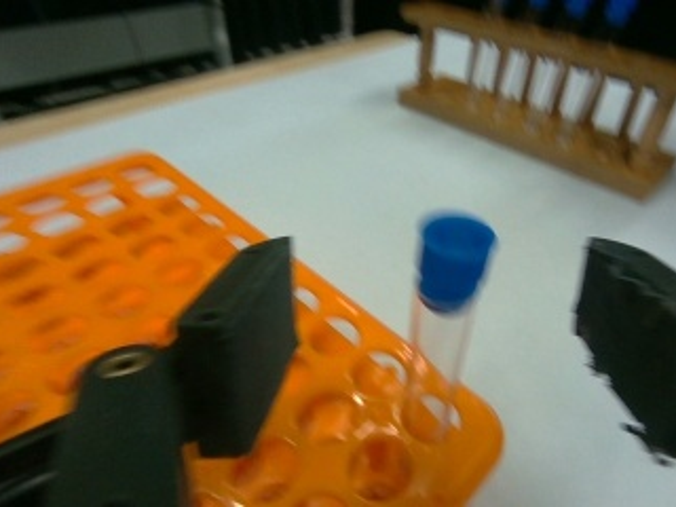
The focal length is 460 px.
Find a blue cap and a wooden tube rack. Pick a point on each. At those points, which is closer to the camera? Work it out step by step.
Blue cap: at (459, 237), depth ~ 10.0 cm
Wooden tube rack: at (620, 159), depth ~ 35.3 cm
Comparison: 10.0 < 35.3
Answer: blue cap
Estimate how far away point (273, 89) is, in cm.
46.1
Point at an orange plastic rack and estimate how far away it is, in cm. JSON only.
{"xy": [85, 254], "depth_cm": 19.0}
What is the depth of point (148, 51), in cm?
158.4
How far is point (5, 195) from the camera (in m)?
0.22
